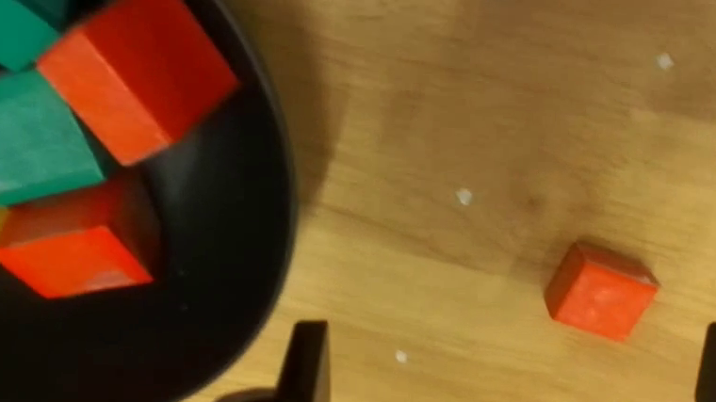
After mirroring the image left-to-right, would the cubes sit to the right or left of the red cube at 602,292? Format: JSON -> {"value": "right"}
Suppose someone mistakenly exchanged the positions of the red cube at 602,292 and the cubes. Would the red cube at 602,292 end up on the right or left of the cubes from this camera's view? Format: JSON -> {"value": "left"}
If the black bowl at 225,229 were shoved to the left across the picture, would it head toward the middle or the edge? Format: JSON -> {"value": "the edge"}
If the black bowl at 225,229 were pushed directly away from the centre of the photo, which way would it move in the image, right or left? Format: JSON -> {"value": "left"}
